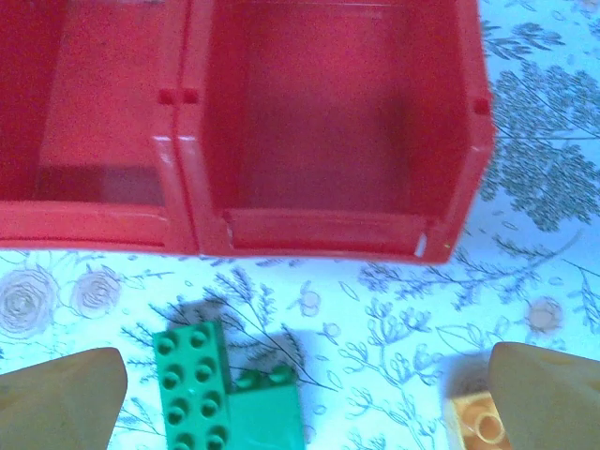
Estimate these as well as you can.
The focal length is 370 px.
Q: What distance separates the spot at [463, 81] from the camera? Tell me briefly.
A: Maybe 0.143 meters.
Q: Can you tell how far the spot at [128, 311] is from the camera? Tell me briefly.
A: It's roughly 0.203 meters from the lens.
Q: Work out how far the spot at [427, 182] is from the camera's viewpoint. Tell me briefly.
A: Depth: 0.182 meters.
Q: Is the spot at [167, 303] located more distant from the camera compared to the spot at [539, 15]?
A: no
Q: Could you estimate how far the spot at [457, 368] is from the camera? Tell me briefly.
A: 0.195 meters, roughly.
Q: More than 0.4 meters between the camera and the spot at [232, 76]?
A: no
Q: How far apart, point to point, are the spot at [128, 311] and the spot at [539, 15]? Tell me briefly.
A: They're about 0.313 meters apart.
Q: From the spot at [232, 76], how far is the spot at [457, 368]? Tell me briefly.
A: About 0.194 meters apart.
